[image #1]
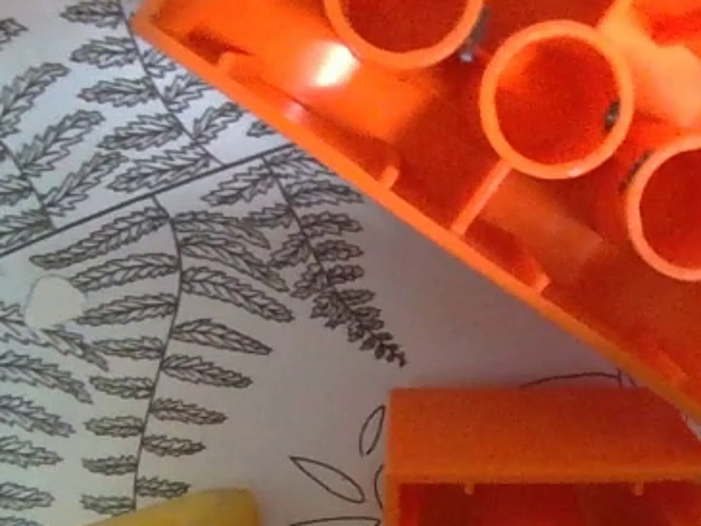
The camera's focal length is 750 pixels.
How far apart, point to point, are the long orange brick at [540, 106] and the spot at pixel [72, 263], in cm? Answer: roughly 5.6 centimetres
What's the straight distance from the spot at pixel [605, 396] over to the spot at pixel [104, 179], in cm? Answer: roughly 6.3 centimetres
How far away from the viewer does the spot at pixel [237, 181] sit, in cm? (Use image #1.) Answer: roughly 8.7 centimetres
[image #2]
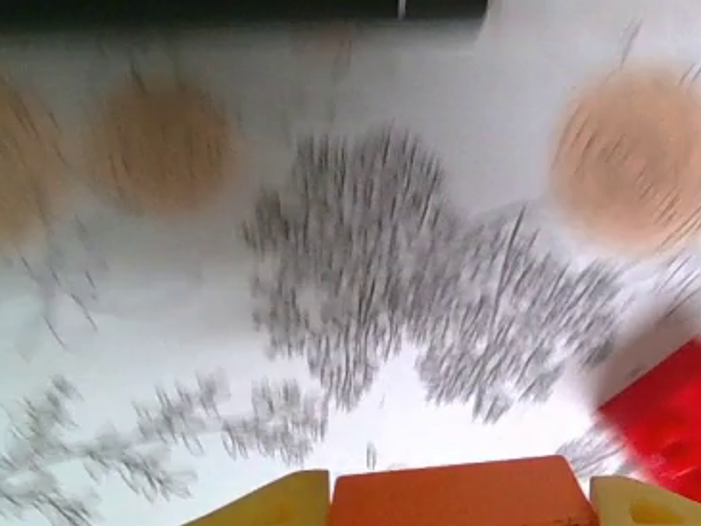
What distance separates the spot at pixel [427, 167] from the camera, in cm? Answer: roughly 16.4 centimetres
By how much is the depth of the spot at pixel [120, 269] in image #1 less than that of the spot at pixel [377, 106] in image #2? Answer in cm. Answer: 7.4 centimetres
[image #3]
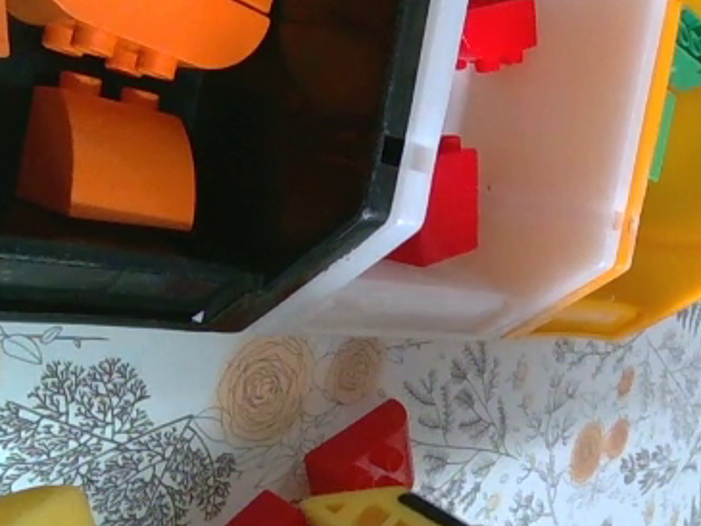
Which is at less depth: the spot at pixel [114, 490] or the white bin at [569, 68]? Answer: the spot at pixel [114, 490]
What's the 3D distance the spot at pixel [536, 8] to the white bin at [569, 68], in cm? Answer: roughly 3.1 centimetres
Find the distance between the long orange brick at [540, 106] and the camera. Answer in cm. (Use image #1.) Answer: roughly 7.1 centimetres
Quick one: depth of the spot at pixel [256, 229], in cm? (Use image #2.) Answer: roughly 16.6 centimetres
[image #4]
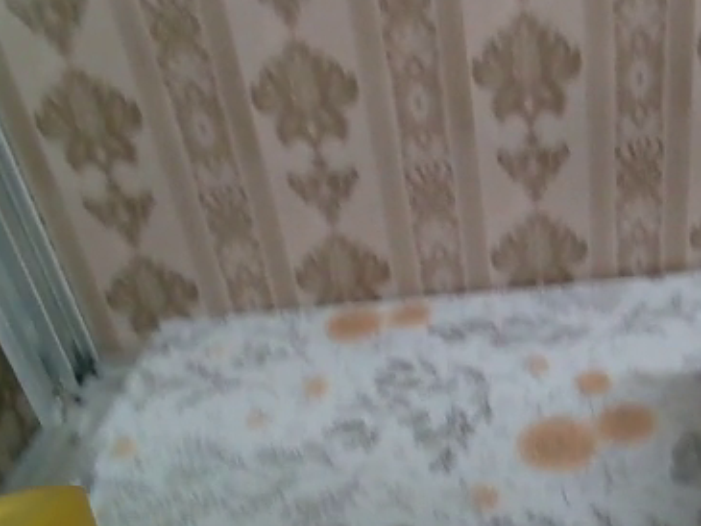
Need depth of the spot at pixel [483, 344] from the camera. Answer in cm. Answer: roughly 48.3 centimetres
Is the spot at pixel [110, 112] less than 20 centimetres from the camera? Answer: no
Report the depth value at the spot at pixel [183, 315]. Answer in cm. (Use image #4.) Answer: roughly 57.8 centimetres
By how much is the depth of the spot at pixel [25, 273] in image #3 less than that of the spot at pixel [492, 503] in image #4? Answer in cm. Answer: 20.7 centimetres
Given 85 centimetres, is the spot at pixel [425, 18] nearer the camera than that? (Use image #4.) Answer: yes
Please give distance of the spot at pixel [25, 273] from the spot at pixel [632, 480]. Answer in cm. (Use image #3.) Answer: roughly 45.5 centimetres
